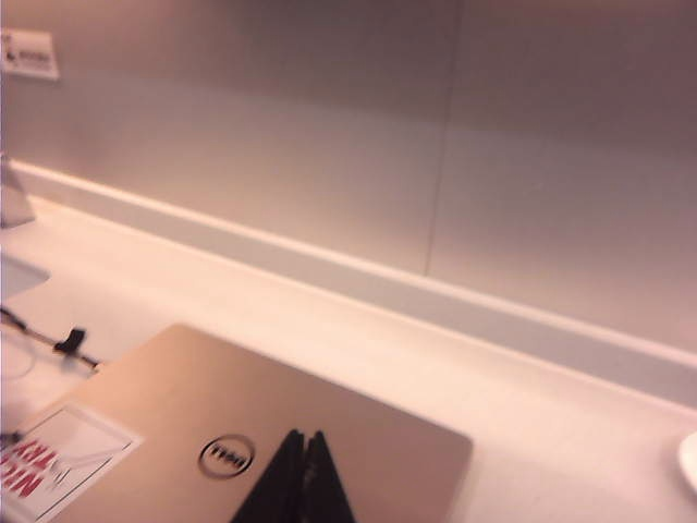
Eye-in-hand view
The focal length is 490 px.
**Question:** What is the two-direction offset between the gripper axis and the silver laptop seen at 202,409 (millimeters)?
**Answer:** 124 to the left, 244 down

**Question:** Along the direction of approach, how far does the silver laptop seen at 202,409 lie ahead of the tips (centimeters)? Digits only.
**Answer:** 22.6

